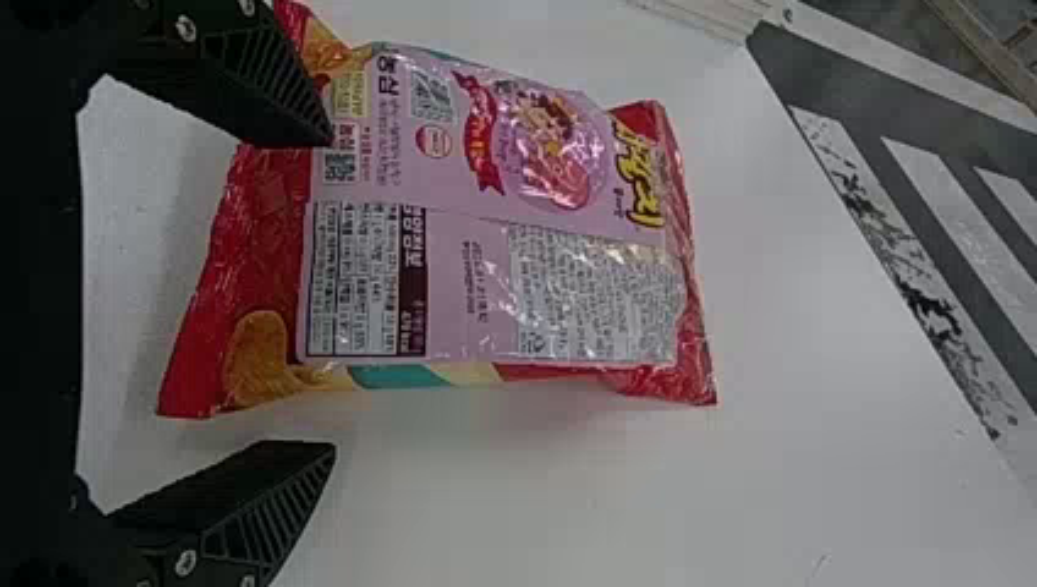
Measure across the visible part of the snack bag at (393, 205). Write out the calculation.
Real size ≈ 22.2 cm
Opposite edges: (217, 211), (684, 197)
Size in the image = sqrt((684 - 217)^2 + (211 - 197)^2) = 467 px
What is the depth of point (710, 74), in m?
0.506
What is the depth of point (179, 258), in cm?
20.4
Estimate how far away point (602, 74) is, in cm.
42.2
